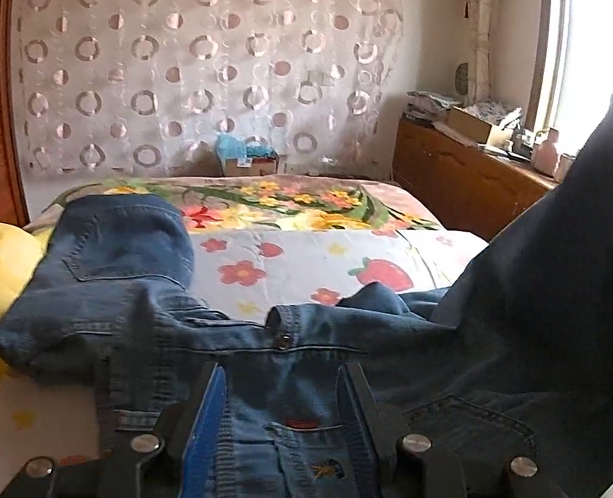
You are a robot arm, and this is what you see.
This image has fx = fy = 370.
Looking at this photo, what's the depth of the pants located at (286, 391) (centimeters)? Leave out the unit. 23.7
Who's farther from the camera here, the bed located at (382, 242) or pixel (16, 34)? pixel (16, 34)
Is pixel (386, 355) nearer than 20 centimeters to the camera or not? No.
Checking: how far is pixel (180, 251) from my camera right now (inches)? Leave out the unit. 15.8
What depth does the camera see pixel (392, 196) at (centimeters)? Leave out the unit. 157.0
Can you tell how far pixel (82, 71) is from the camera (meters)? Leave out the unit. 1.536
